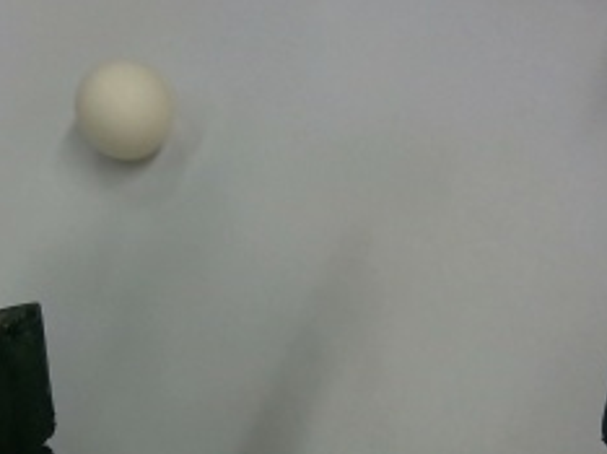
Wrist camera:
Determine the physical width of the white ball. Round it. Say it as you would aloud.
four centimetres
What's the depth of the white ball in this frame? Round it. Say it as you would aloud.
twenty-two centimetres
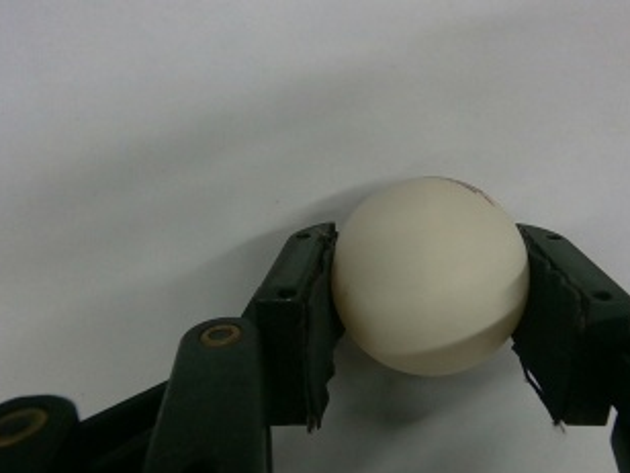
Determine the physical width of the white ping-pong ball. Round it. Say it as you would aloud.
three centimetres
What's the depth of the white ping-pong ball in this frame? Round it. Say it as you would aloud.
seven centimetres
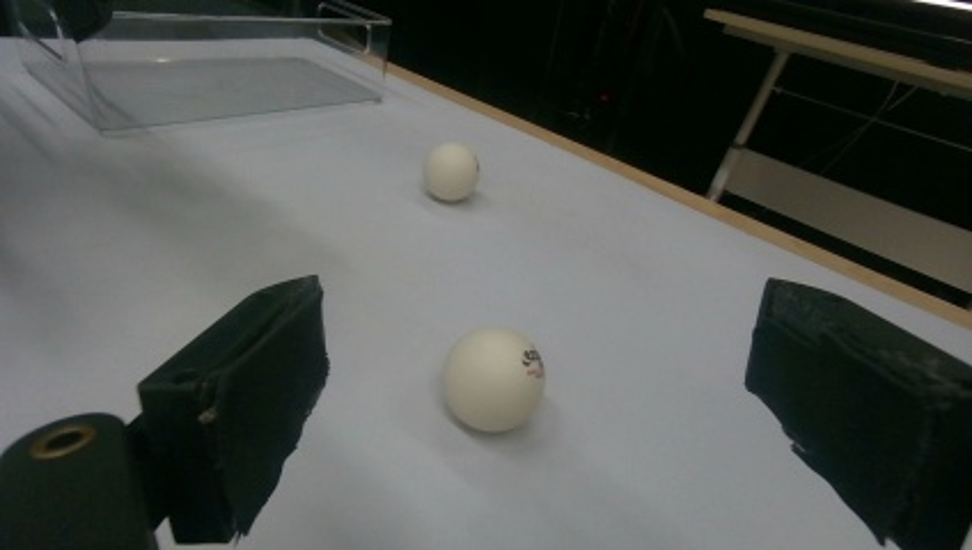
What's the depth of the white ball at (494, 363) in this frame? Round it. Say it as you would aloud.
eighteen centimetres
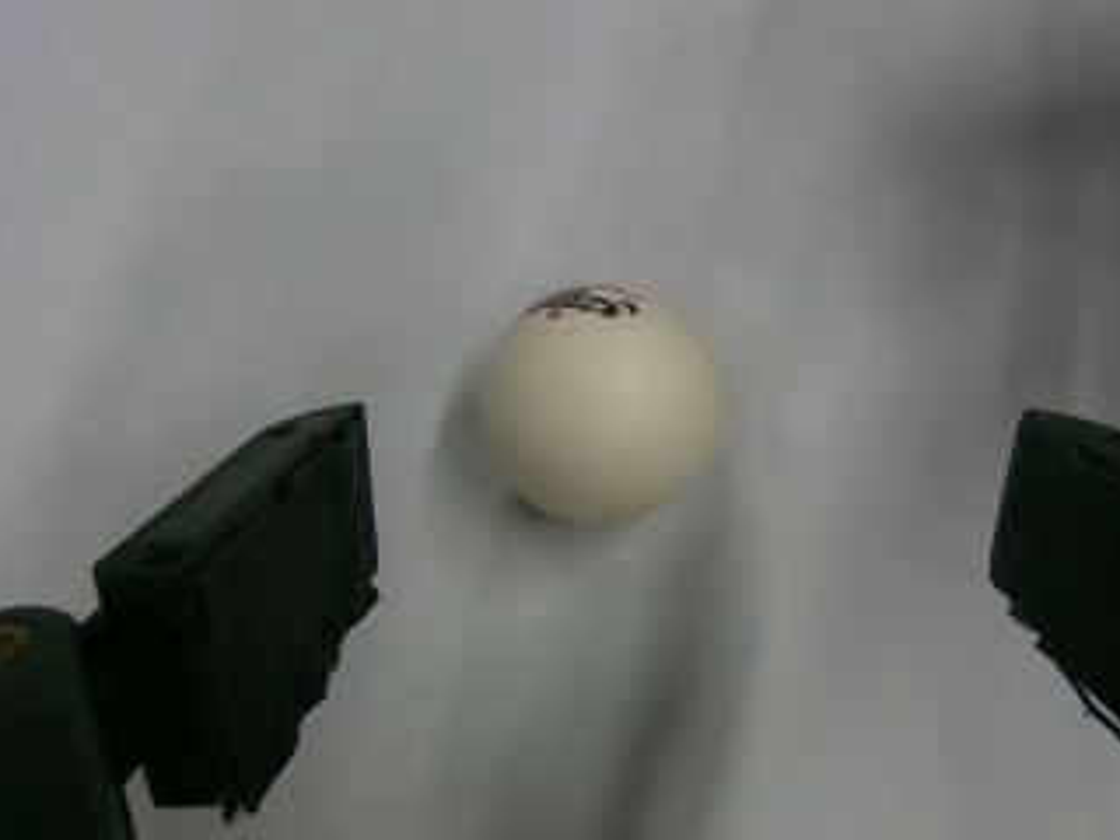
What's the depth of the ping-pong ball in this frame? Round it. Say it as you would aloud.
eleven centimetres
